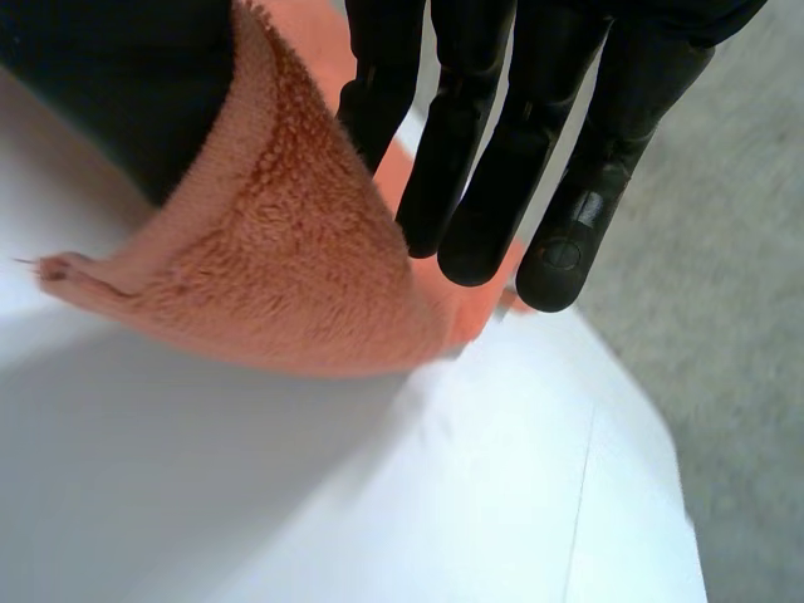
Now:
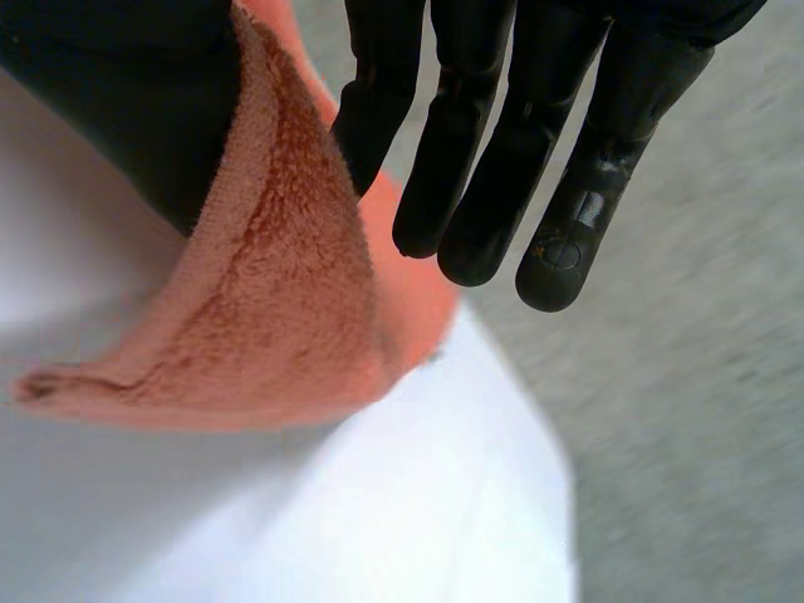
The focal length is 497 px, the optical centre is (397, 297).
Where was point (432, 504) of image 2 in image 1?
[547, 457]
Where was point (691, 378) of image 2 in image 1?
[796, 331]
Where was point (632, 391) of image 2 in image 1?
[730, 350]
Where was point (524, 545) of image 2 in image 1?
[638, 503]
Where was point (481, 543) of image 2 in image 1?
[598, 497]
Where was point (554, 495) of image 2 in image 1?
[658, 459]
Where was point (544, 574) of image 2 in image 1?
[663, 532]
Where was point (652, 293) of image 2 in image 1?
[743, 245]
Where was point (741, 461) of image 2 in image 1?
out of view
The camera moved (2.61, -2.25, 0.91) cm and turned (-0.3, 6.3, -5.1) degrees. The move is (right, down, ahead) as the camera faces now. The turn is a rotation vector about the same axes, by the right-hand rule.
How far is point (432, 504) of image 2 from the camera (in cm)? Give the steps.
In image 1: (547, 457)
Lens distortion: small
With the camera's turn undone = (547, 457) rotated by (0.3, -6.3, 5.1) degrees = (475, 460)
Parallax in y = 460 - 504 = -44 px
Pixels from centre = 460 - 297 = 163 px
Depth = (focal length * move down - pixels from centre * move ahead) / parallax = (497 * (-2.25) - 163 * 0.91) / (-44) = (-1118.25 - 148.33) / (-44) = -1266.58 / (-44) = 28.8 cm
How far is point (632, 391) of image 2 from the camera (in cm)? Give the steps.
In image 1: (730, 350)
Lens distortion: small
With the camera's turn undone = (730, 350) rotated by (0.3, -6.3, 5.1) degrees = (650, 369)
Parallax in y = 369 - 391 = -22 px
Pixels from centre = 369 - 297 = 72 px
Depth = (focal length * move down - pixels from centre * move ahead) / parallax = (497 * (-2.25) - 72 * 0.91) / (-22) = (-1118.25 - 65.52) / (-22) = -1183.77 / (-22) = 53.8 cm
